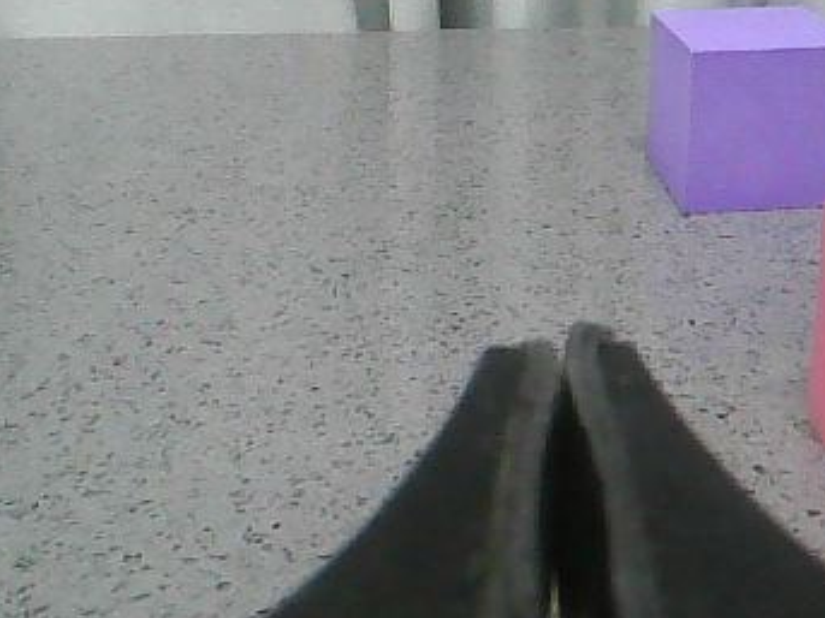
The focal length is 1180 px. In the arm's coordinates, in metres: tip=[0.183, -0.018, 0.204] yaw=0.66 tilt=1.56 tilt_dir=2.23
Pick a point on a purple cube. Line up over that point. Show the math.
Purple cube: pixel (754, 82)
Spot straight below the gripper: (550, 490)
Gap right in the image ≈ 0.074 m
Gap up in the image ≈ 0.287 m
Image right, in the arm's axes = (cos(yaw), sin(yaw)) = (cos(0.66), sin(0.66)) = (0.790, 0.613)
Image up, in the arm's axes = (-sin(yaw), cos(yaw)) = (-0.613, 0.790)
Move = gap right × image right + gap up × image up = 0.074 × (0.790, 0.613) + 0.287 × (-0.613, 0.790) = (-0.117, 0.272) m
Goal = tip + move = (0.183, -0.018) + (-0.117, 0.272) = (0.066, 0.254) m
Distance to move = √((-0.117)² + 0.272²) = 0.296 m
Lined up to begin with (within 0.02 m)? 0.296 ≥ 0.02, so no
